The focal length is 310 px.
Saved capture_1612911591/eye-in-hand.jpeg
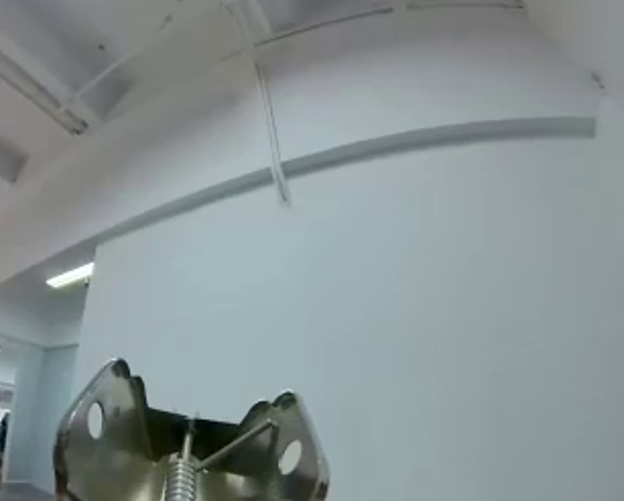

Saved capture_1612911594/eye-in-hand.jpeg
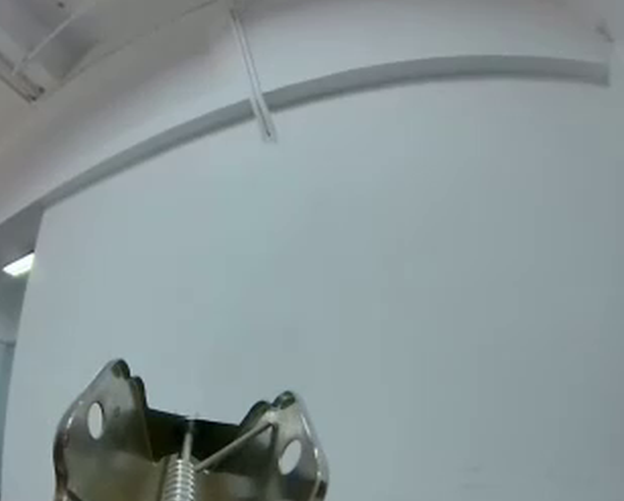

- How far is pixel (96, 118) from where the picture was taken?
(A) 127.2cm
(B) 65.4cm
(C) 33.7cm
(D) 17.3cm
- A
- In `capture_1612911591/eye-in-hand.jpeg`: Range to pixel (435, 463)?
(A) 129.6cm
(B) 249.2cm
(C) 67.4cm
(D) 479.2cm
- C
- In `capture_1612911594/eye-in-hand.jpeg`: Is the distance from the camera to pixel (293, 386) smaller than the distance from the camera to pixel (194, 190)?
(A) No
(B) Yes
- B
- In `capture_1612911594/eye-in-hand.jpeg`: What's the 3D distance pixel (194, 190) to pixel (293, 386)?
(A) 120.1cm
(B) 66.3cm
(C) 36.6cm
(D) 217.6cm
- B
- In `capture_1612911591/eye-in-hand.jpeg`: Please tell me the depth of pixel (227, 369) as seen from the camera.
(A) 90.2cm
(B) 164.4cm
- A
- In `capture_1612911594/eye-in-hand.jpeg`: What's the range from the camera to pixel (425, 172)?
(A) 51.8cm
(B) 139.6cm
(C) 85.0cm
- C
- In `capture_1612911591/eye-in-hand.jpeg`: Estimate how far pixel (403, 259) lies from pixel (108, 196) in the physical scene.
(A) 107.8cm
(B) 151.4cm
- B
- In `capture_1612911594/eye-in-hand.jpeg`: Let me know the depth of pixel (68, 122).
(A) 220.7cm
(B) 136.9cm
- B
